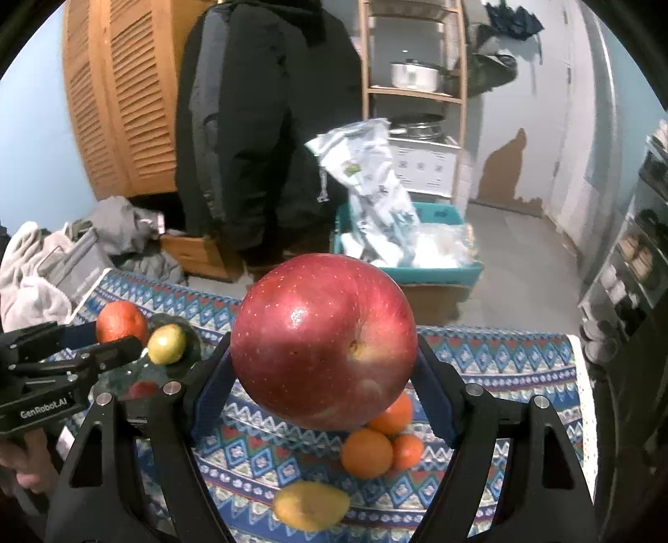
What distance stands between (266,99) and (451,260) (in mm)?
554

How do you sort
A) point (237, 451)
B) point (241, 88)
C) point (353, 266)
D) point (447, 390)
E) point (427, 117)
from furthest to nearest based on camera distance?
point (427, 117), point (241, 88), point (237, 451), point (353, 266), point (447, 390)

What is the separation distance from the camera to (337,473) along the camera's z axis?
0.243 m

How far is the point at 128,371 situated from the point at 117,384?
34mm

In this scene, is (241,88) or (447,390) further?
(241,88)

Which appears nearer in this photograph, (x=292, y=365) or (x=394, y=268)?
(x=292, y=365)

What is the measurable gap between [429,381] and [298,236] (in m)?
0.699

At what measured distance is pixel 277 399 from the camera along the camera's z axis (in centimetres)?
8.3

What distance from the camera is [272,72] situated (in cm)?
44.7

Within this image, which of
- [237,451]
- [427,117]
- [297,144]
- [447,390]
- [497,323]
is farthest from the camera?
[497,323]

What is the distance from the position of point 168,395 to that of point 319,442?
0.912 ft

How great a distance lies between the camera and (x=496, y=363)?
0.316 m

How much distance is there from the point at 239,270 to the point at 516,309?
115.0cm

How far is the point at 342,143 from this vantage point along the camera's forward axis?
501 mm

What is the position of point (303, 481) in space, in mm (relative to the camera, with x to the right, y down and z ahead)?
(-22, 232, 212)

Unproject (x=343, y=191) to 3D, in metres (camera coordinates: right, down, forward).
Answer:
(0.054, -0.204, 0.647)

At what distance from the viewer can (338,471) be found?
0.245 m

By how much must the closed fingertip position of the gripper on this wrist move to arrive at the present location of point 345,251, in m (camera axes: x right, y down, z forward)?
(0.054, -0.082, 0.494)

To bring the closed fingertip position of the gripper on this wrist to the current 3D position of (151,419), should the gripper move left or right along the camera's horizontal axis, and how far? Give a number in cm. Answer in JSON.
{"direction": "left", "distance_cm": 5.2}

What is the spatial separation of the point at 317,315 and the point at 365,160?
1.817 ft

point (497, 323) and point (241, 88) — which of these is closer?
point (241, 88)

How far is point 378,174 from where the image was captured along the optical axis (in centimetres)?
59.3

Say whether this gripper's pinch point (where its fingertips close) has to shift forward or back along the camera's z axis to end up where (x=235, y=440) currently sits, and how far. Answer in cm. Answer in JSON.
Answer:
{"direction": "forward", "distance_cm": 12.9}

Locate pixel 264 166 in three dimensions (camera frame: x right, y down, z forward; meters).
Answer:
(-0.137, -0.241, 0.555)

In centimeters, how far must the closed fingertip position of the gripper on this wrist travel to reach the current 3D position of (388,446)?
19.9

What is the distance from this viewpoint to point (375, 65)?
720 millimetres

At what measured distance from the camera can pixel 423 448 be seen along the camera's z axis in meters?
0.258
